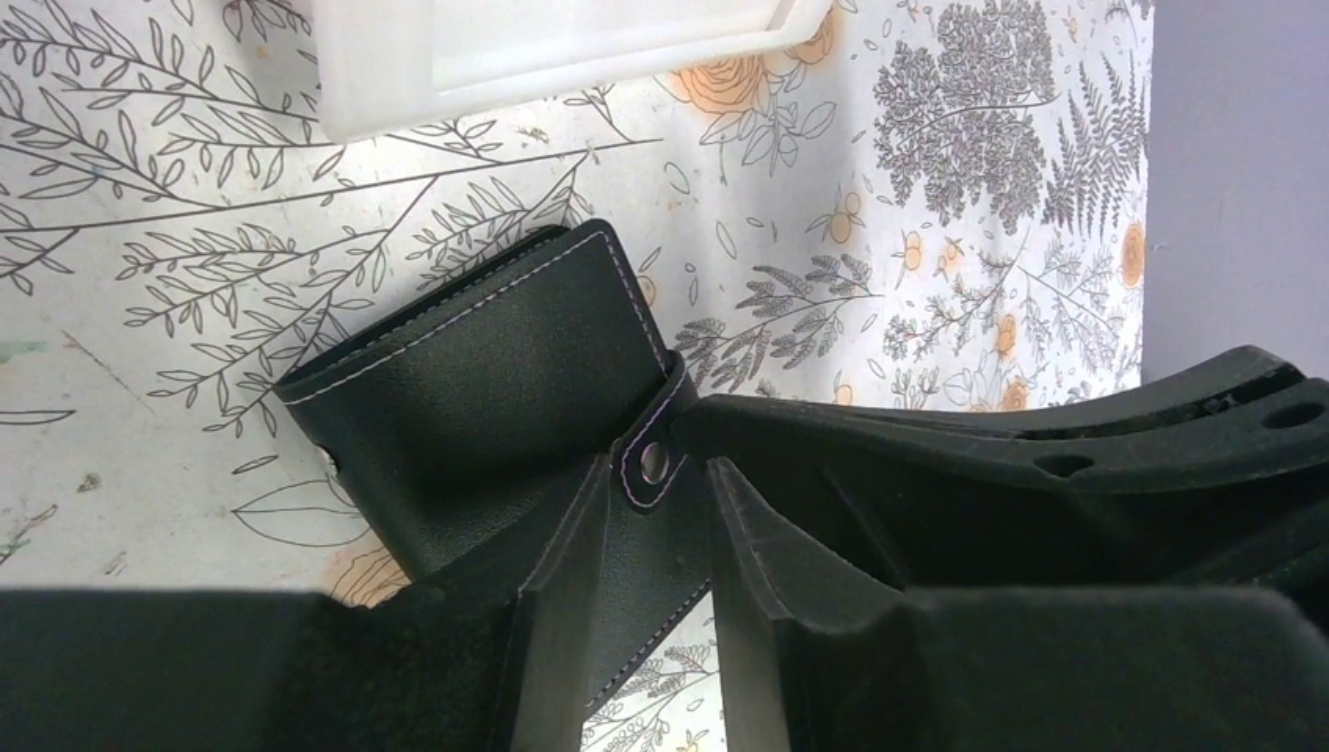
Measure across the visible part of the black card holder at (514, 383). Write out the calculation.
True size ~ 7.9 cm
Edge pixels: (401, 564), (695, 396)
Size in the image = sqrt((695 - 401)**2 + (564 - 396)**2) = 339 px
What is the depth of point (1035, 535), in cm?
12.6
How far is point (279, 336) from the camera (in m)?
0.129
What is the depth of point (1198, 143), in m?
0.439
